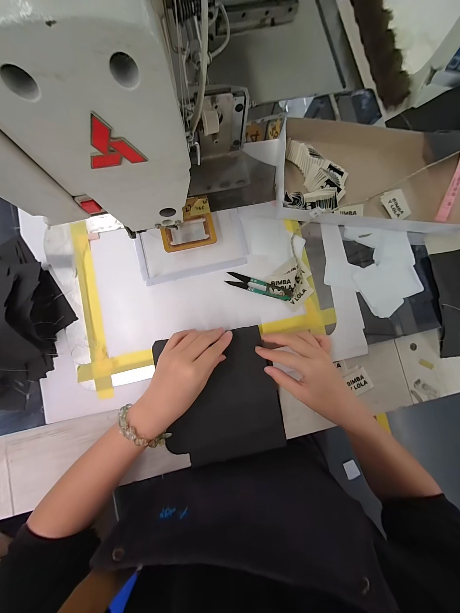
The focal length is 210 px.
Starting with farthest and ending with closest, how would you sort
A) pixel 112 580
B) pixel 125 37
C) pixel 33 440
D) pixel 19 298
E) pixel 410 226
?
1. pixel 410 226
2. pixel 33 440
3. pixel 19 298
4. pixel 112 580
5. pixel 125 37

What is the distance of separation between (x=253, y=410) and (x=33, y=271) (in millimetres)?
398

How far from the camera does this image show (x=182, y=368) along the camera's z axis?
0.805 feet

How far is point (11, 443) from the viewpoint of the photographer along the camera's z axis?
319 mm

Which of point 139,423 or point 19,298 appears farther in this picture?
point 19,298

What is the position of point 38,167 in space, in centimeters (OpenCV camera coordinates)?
(-14.3, -10.4, 16.0)

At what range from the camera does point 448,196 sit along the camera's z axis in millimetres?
357

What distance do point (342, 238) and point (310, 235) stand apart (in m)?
0.054

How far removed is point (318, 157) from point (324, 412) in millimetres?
394

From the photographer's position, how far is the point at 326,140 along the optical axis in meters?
0.366

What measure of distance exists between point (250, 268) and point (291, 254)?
0.072 m

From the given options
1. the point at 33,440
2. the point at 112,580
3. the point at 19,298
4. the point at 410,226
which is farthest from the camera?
the point at 410,226

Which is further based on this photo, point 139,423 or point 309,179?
point 309,179

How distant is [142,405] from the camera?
0.858ft

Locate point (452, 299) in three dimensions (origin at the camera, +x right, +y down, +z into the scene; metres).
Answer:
(0.405, -0.014, 0.385)

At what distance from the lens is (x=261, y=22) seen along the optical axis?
0.367 m

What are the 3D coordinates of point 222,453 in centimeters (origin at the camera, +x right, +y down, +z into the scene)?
(-1.1, 23.5, 34.3)

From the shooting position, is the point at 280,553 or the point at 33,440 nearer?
the point at 280,553

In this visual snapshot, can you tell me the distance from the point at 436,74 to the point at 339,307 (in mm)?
428

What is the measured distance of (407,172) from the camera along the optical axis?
14.26 inches

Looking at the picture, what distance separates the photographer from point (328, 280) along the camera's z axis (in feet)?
1.140

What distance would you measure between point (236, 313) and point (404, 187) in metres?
0.379

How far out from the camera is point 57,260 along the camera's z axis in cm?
33.5
